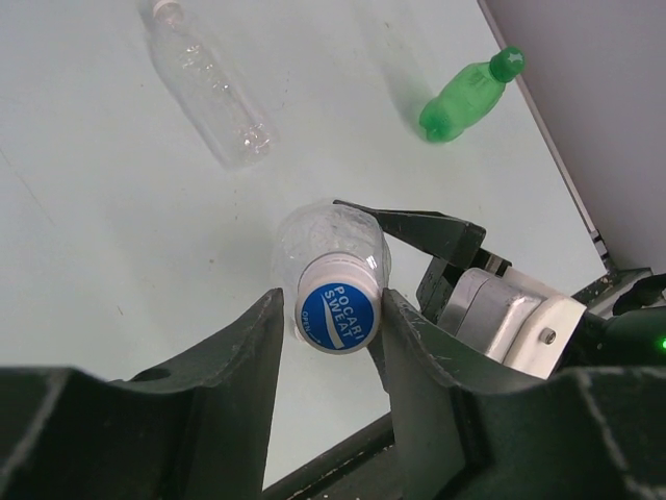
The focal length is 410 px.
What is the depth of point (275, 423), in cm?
44.6
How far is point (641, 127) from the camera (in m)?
0.565
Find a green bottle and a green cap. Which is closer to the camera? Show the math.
Green bottle: at (475, 89), depth ~ 46.2 cm
Green cap: at (507, 65), depth ~ 41.7 cm
Depths: 41.7 < 46.2
Answer: green cap
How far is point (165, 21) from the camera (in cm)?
46.8
